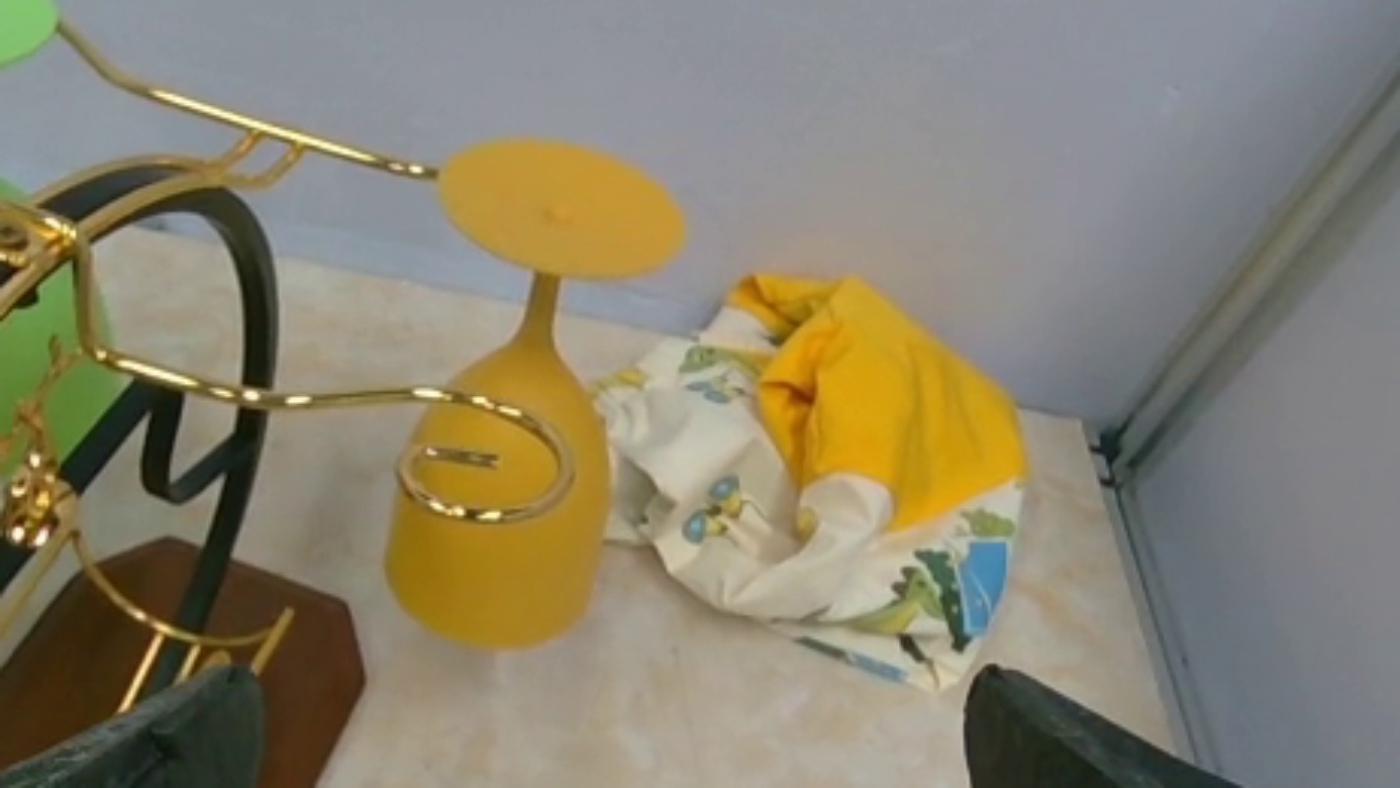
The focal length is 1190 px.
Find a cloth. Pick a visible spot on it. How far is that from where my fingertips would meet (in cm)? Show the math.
Where the fingertips would meet: pixel (612, 689), depth ≈ 14.9 cm
Cloth: pixel (846, 519), depth ≈ 56.3 cm
Forward = object depth − fingertip depth = 56.3 − 14.9 = 41.4 cm
Right of the fingertips ≈ 10.1 cm
Down from the fingertips ≈ -2.4 cm
Total distance = √(forward² + right² + down²) = √(41.4² + 10.1² + (-2.4)²) = 42.7 cm
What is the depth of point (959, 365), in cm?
68.1
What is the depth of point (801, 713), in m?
0.584
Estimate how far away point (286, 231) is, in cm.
71.3
